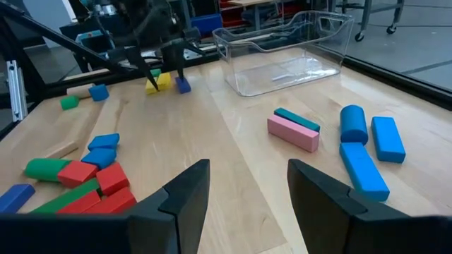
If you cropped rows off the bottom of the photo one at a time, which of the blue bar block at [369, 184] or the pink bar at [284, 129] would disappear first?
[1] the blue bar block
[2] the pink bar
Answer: 1
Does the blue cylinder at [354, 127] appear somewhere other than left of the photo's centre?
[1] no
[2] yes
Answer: 2
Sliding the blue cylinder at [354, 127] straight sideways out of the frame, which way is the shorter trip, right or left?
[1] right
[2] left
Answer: 1
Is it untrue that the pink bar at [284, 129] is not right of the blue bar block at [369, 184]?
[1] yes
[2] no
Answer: 2
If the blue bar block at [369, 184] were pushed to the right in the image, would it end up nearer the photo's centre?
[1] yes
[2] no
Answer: 2
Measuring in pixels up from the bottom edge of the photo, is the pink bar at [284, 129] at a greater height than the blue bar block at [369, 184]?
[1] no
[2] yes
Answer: 2
